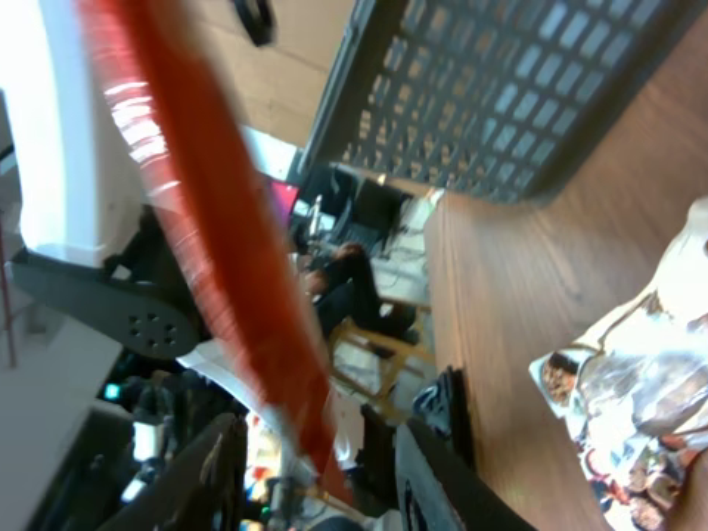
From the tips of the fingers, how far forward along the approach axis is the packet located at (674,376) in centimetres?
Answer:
16.3
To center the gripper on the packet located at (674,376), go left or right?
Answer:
right
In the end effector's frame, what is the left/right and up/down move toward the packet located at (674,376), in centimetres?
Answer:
21.1 to the right, then 11.1 down
